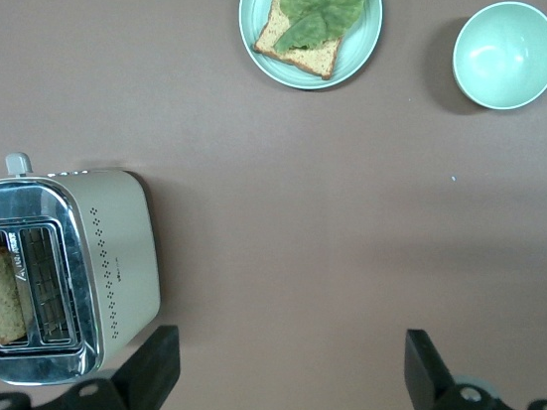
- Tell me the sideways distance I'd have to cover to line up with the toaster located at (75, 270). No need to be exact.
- 27 cm to the left.
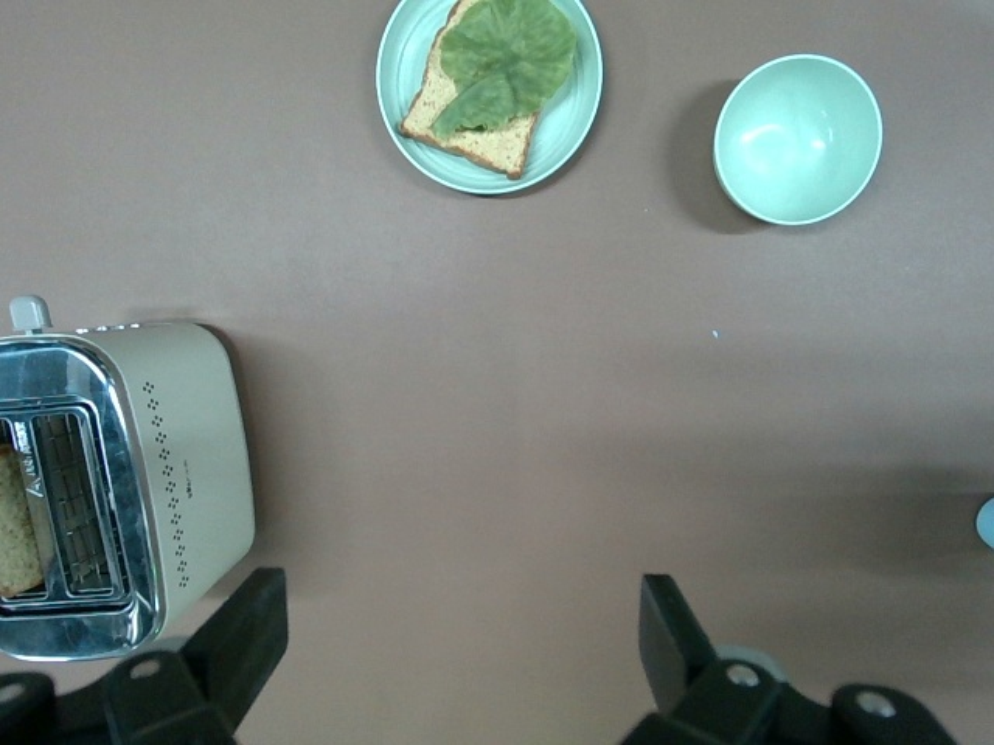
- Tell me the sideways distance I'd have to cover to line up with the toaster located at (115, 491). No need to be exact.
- 27 cm to the left.
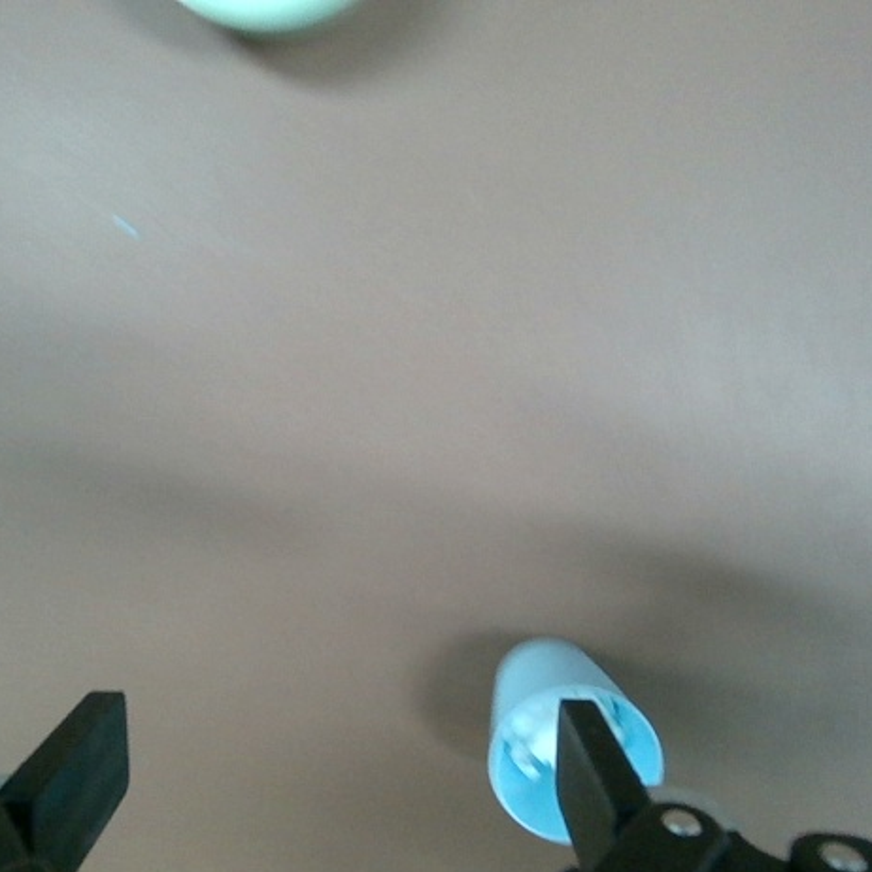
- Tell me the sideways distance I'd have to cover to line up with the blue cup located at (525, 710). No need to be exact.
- 7 cm to the right.
